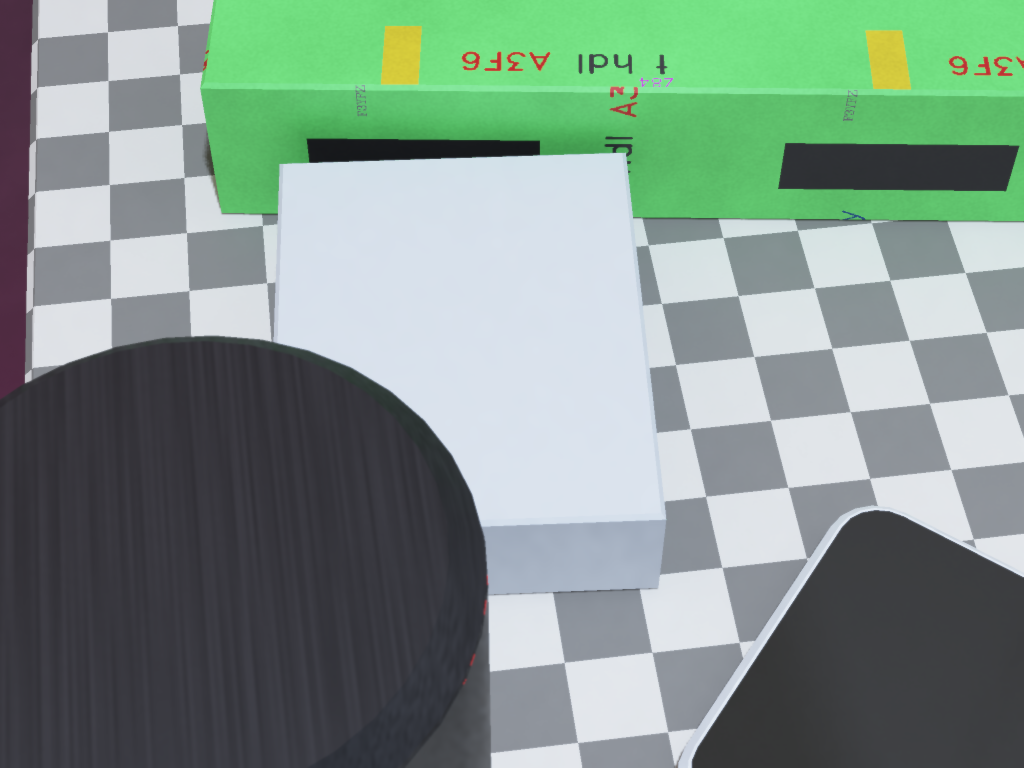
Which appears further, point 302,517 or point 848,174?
point 848,174

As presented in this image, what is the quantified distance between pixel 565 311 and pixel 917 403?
71 mm

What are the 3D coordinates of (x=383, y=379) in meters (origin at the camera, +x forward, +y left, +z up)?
(0.347, 0.023, 0.001)

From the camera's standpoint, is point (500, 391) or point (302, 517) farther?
point (500, 391)

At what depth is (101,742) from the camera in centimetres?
19.6

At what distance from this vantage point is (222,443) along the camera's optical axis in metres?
0.218

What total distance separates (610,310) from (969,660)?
87 millimetres

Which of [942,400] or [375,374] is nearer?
[375,374]

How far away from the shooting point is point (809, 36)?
0.381m

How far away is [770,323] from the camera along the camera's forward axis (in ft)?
1.263

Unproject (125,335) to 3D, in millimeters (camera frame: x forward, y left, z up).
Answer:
(383, 75, 9)

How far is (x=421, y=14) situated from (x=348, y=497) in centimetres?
19.0

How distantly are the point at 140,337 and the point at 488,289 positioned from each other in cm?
7.2

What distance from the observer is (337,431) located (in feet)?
0.718

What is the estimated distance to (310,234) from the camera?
367 mm

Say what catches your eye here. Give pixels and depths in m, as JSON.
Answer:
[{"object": "box", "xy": [495, 342], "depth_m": 0.352}]

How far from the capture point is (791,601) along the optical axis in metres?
0.338

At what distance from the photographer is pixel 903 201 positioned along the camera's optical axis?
39.6cm
